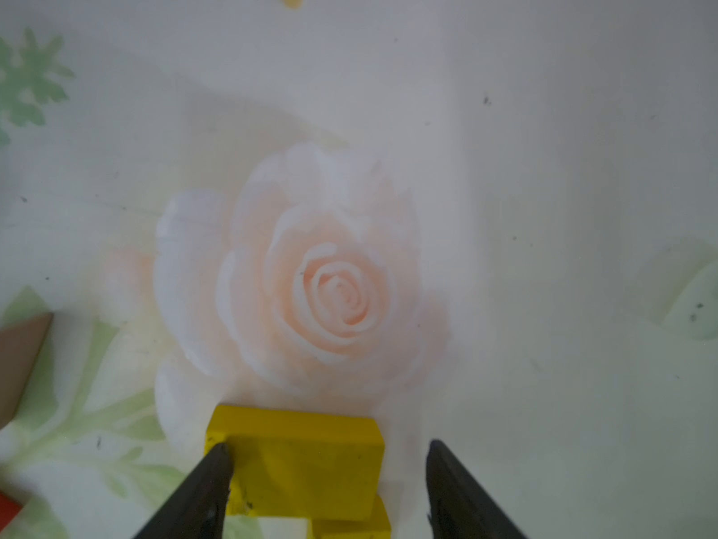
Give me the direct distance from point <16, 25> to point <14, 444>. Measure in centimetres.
Measured point to point, point <16, 25> and point <14, 444> are 12.4 cm apart.
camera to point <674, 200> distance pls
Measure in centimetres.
Measured from the camera, point <674, 200> is 13.5 cm away.
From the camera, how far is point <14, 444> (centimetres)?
Point <14, 444> lies at roughly 9.0 cm from the camera.
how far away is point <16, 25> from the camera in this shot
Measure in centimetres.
The camera is separated from point <16, 25> by 7.8 cm.
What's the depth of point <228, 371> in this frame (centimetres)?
Point <228, 371> has a depth from the camera of 10.4 cm.
